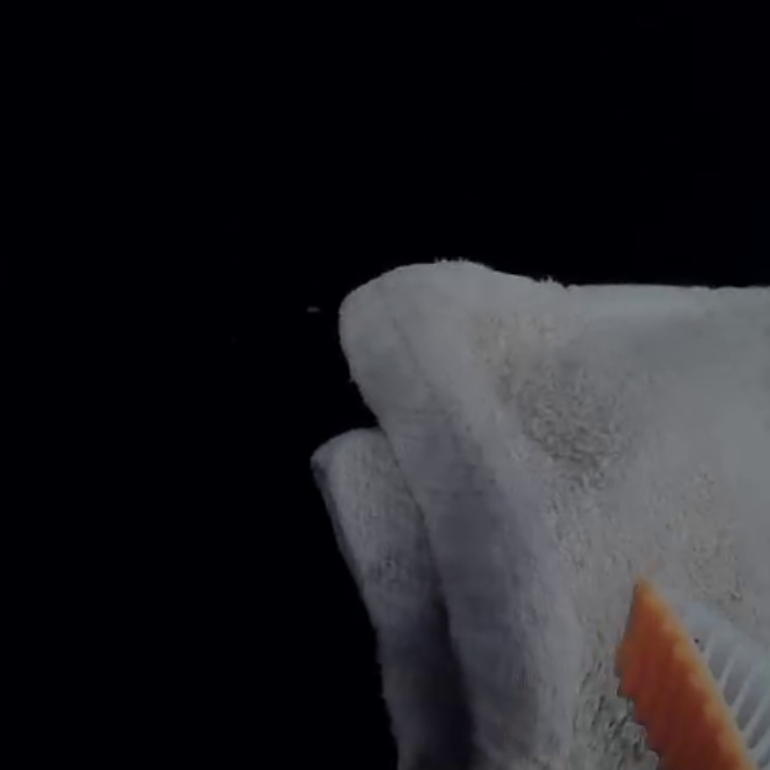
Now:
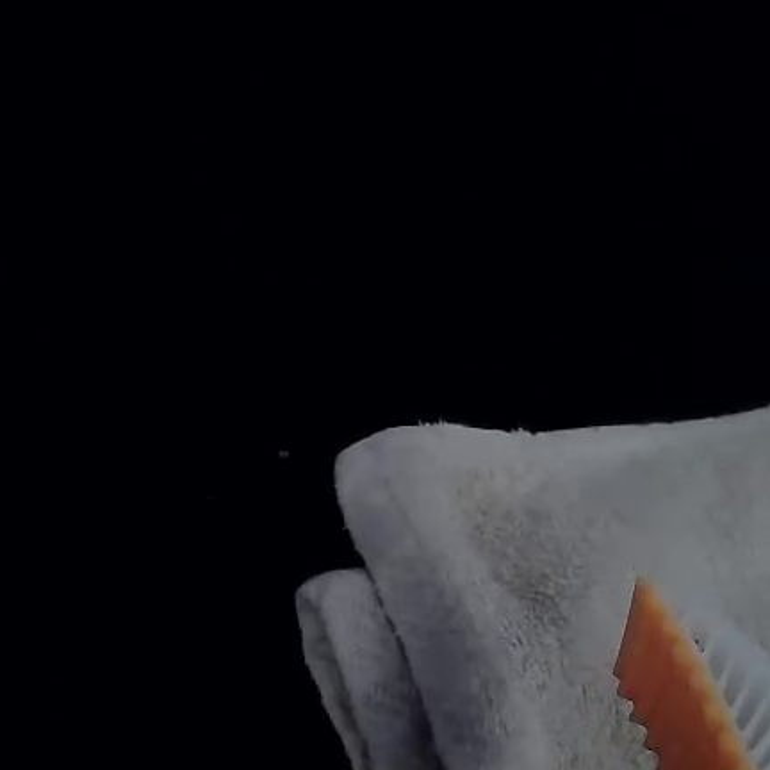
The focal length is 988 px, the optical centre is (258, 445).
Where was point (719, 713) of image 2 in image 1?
on the gripper
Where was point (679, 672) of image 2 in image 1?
on the gripper
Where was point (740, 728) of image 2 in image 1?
on the gripper
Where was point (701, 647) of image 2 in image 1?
on the gripper
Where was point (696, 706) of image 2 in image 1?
on the gripper
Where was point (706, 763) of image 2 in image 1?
on the gripper
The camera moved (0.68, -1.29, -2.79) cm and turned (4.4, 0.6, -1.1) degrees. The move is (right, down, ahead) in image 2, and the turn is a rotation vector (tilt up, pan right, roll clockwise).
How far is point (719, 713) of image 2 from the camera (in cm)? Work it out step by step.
Same point in image 1: it moves with the camera, so can't triangulate
Depth by eye ≈ 9.4 cm
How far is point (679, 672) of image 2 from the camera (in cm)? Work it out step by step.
Same point in image 1: it moves with the camera, so can't triangulate
Depth by eye ≈ 10.3 cm
